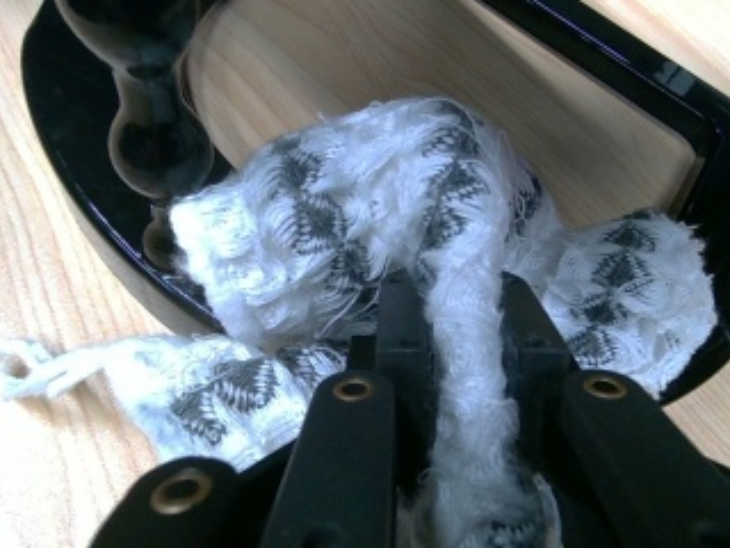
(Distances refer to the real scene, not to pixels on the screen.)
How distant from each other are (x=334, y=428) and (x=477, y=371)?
0.027 meters

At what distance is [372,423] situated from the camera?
0.062 meters

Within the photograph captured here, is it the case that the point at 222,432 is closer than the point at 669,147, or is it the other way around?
the point at 222,432

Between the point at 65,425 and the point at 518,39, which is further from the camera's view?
the point at 518,39

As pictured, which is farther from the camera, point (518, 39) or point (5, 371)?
point (518, 39)

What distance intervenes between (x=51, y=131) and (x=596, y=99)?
0.675 ft

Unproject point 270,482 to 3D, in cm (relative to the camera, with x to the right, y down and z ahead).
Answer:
(-1.2, 2.7, 6.6)

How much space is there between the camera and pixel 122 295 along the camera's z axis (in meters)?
0.127

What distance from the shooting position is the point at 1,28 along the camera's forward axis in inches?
6.50

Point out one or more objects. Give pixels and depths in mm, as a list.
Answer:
- cloth [382,195]: 92 mm

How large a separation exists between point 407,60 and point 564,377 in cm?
16.6

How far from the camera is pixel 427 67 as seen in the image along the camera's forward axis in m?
0.201

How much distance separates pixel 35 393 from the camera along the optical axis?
0.112 meters

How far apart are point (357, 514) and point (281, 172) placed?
0.203 ft

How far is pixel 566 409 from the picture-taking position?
0.213 ft

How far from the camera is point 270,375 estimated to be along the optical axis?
0.285 ft

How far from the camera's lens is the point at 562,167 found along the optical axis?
0.606 ft

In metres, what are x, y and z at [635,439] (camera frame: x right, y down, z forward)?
(0.032, 0.020, 0.057)
